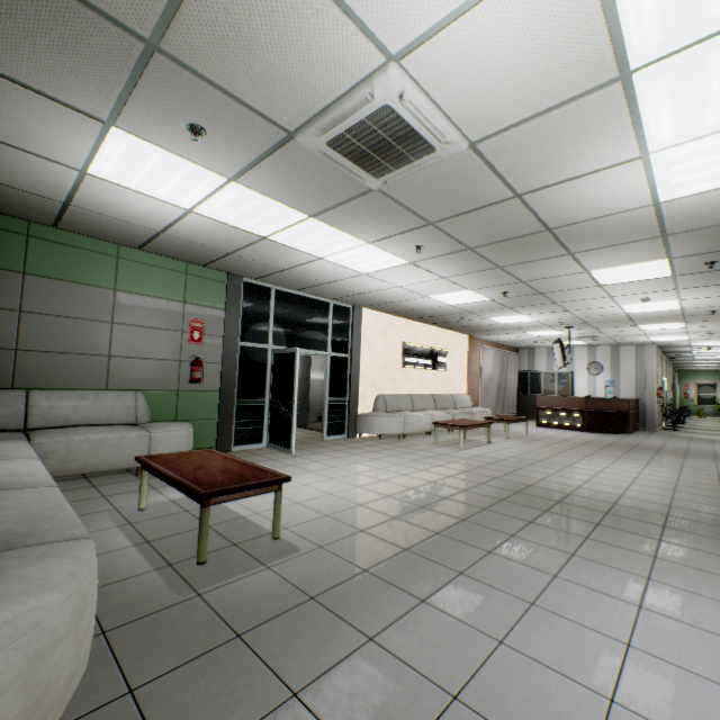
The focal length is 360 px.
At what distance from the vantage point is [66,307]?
4980mm

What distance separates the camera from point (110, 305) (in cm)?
535

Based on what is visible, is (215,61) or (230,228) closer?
(215,61)

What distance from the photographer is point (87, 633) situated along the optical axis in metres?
1.39

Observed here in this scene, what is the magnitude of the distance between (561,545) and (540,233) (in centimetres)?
345

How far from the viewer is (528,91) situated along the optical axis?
2322mm

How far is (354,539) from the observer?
3.16 meters

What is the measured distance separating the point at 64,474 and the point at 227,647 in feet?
12.1

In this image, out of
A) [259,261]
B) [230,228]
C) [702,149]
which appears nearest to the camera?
[702,149]

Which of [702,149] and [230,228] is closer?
[702,149]

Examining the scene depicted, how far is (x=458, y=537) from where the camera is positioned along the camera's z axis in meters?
3.29

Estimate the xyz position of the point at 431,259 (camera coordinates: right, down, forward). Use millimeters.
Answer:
(1088, -1534, 5484)

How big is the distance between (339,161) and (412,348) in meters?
8.00

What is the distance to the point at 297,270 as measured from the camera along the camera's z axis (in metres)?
6.33

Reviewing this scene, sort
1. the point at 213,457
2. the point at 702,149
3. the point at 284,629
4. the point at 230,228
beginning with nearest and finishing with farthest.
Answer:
the point at 284,629, the point at 702,149, the point at 213,457, the point at 230,228

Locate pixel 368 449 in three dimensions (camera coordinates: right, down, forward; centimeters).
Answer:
(17, 185, 745)

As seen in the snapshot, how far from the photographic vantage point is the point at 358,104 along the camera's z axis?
243 cm

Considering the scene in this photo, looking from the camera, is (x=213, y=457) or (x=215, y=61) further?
(x=213, y=457)

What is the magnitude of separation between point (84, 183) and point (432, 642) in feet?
16.2

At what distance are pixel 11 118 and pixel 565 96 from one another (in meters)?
4.05

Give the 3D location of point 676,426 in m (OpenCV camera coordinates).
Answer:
(13.75, 2.91, 15.63)

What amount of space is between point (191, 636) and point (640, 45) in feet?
13.2

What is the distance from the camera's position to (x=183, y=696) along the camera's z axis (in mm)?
1542
